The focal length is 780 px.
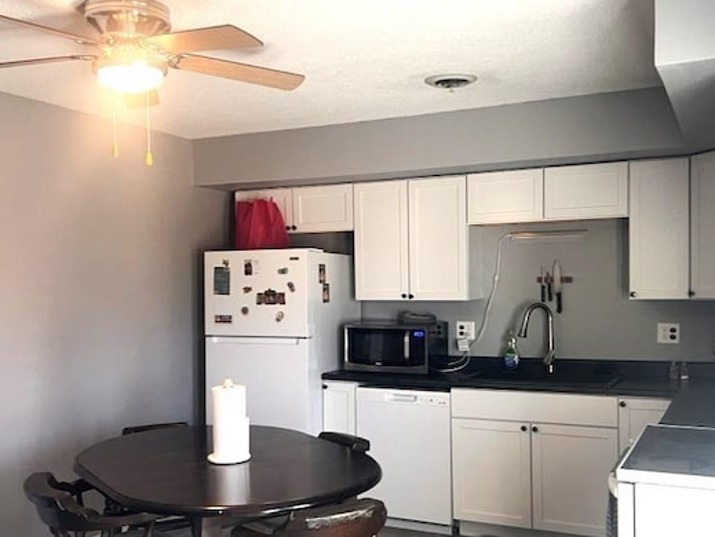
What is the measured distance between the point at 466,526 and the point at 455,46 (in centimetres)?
252

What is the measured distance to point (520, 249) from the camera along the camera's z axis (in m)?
4.51

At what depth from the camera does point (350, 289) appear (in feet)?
15.8

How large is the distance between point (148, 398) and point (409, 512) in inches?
62.2

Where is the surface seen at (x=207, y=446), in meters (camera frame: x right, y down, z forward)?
(-0.59, 0.70, 3.03)

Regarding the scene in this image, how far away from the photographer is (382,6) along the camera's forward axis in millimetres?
2517

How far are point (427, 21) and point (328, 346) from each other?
2305 mm

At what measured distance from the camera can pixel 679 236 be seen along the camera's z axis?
149 inches

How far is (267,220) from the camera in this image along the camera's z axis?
465 cm

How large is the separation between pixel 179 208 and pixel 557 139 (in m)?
2.19

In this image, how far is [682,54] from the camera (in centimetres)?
224

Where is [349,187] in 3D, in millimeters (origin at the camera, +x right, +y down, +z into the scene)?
(-49, -467, 4551)

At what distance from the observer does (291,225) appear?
15.5ft

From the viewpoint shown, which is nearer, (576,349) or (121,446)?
(121,446)

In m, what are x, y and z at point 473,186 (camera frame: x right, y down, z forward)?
(0.62, -0.44, 4.22)

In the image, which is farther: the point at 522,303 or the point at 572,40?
the point at 522,303

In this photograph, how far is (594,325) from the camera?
4.31m

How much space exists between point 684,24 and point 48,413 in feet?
10.3

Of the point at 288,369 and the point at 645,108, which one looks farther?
the point at 288,369

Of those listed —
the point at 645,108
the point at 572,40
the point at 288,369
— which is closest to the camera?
the point at 572,40

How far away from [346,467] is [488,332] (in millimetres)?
2070

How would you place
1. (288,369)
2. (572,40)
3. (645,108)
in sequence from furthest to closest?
(288,369) → (645,108) → (572,40)

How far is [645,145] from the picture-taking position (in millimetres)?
3628
